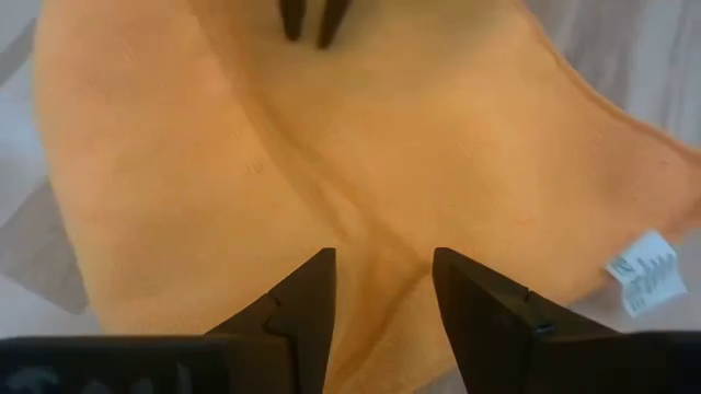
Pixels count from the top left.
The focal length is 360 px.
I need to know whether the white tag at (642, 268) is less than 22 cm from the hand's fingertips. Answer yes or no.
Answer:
Yes.
